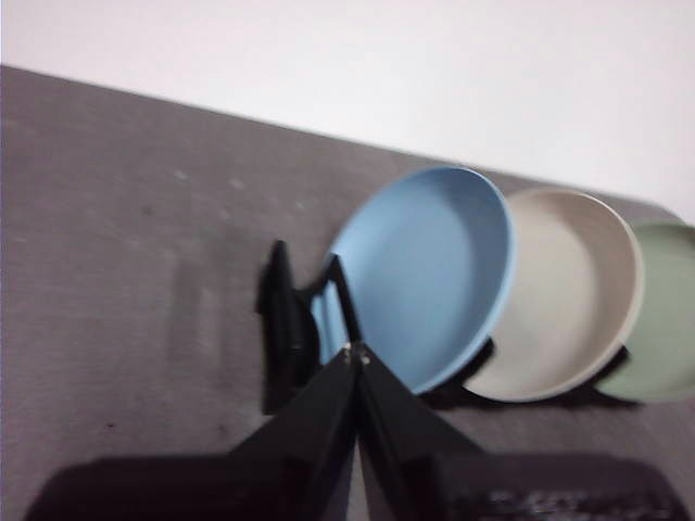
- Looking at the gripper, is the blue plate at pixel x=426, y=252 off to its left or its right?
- Right.
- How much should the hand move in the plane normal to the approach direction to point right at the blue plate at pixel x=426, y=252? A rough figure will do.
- 6 cm to the right, then 7 cm down.
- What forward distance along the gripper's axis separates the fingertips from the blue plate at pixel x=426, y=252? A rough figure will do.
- 28 cm.
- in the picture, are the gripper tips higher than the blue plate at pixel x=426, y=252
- No.
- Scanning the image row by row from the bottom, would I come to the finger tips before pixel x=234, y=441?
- No.
